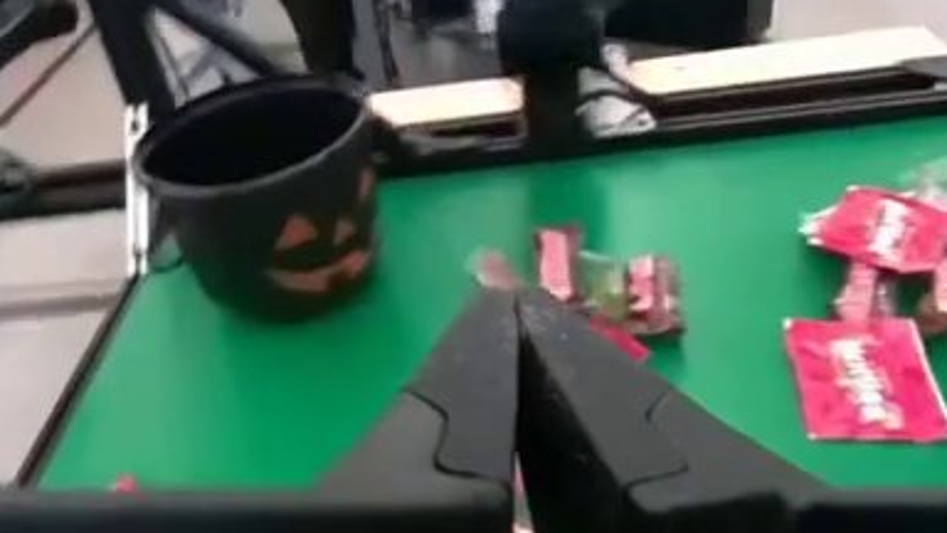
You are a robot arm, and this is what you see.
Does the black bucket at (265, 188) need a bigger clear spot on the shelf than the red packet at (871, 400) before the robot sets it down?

Yes.

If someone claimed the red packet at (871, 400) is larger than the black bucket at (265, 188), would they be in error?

Yes.

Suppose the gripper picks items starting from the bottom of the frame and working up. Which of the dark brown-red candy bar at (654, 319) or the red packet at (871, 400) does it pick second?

The dark brown-red candy bar.

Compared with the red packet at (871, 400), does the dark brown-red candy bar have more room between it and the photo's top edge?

No.

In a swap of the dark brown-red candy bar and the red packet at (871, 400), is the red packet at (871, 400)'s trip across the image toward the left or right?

Left.

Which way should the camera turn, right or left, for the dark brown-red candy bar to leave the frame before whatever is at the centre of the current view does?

Left.

